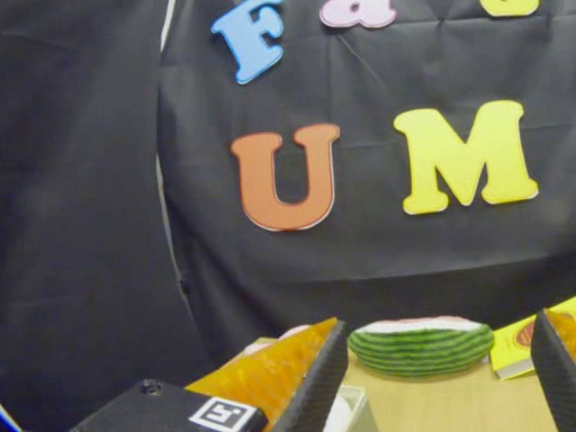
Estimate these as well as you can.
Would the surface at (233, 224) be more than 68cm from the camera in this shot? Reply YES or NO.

YES

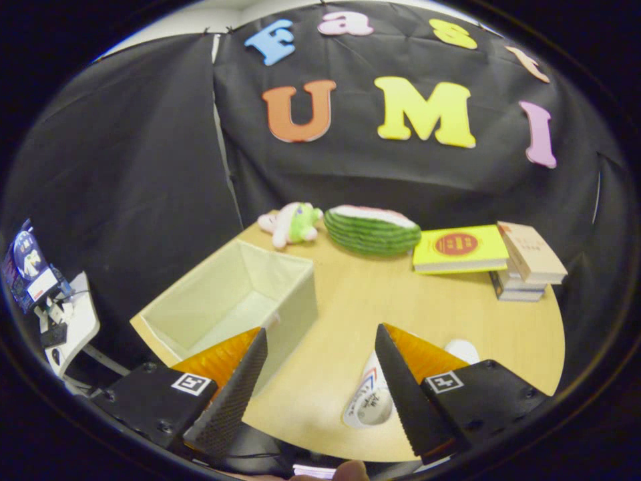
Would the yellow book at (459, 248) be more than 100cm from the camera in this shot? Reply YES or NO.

NO

